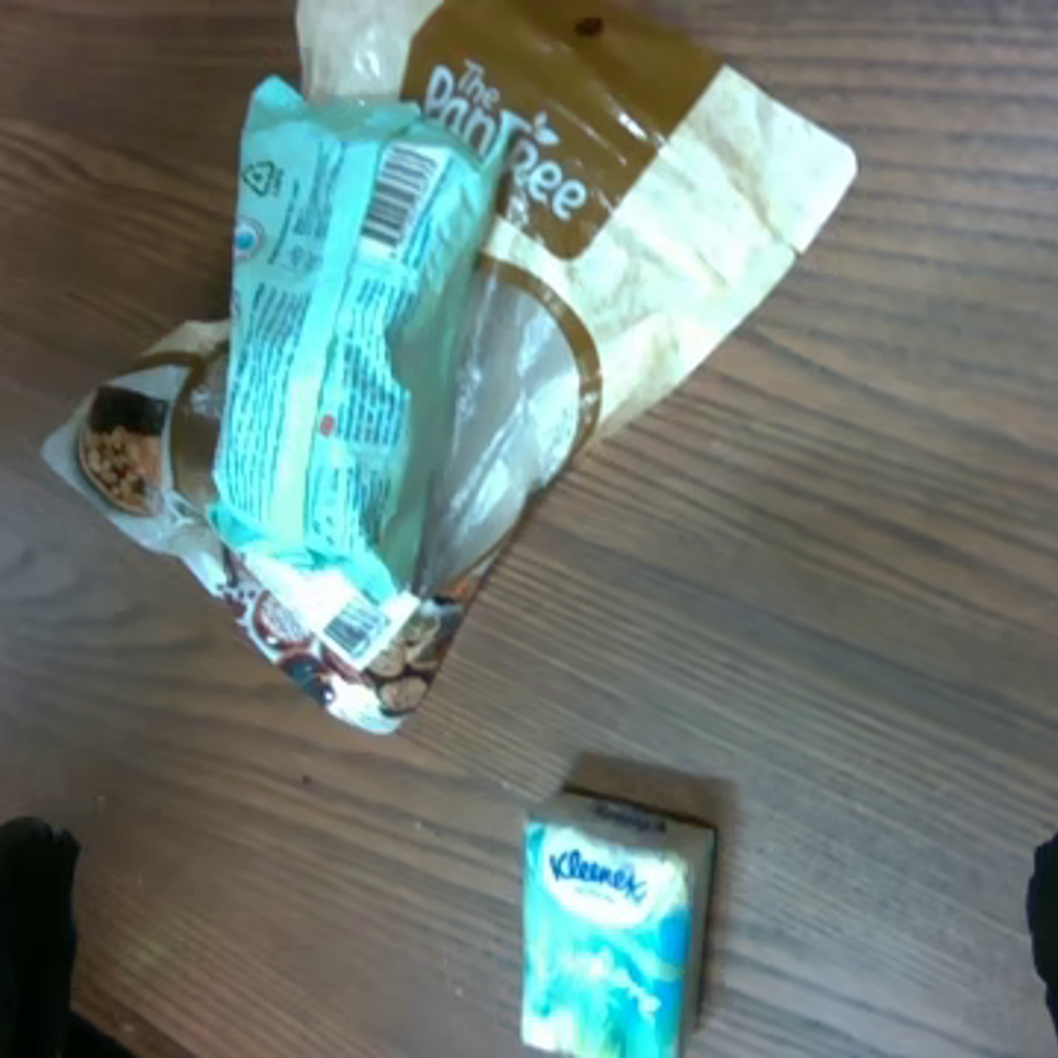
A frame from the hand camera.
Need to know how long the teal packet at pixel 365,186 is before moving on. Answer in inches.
Roughly 4.8 in
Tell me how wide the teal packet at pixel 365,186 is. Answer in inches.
Roughly 2.3 in
